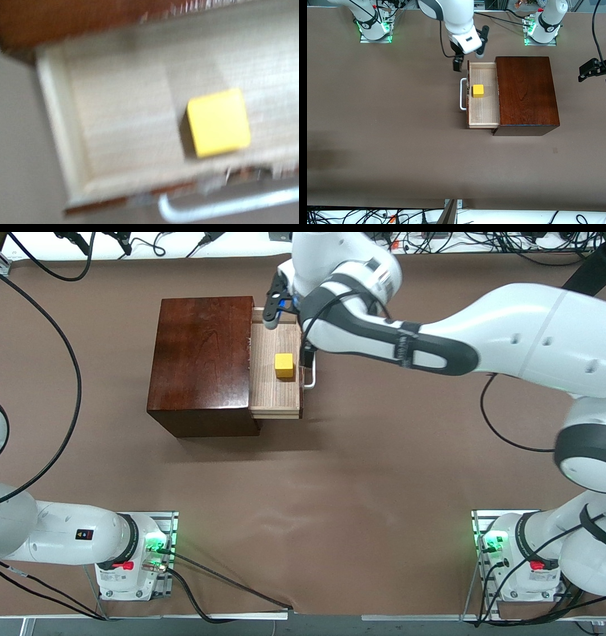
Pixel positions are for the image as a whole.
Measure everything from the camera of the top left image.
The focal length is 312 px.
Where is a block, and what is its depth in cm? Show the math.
Location: (218, 121)
Opposite edges: (212, 94), (226, 151)
Span in the image = √((226 - 212)² + (151 - 94)²) = 59 px
Actual span ≈ 5.3 cm
Depth = focal length × actual span / span in the image = 312 × 5.3 / 59 = 28.0 cm
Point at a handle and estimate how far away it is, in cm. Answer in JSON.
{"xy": [244, 203], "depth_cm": 34.3}
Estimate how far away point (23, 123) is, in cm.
44.8
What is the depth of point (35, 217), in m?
0.459
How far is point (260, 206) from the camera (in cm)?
45.9
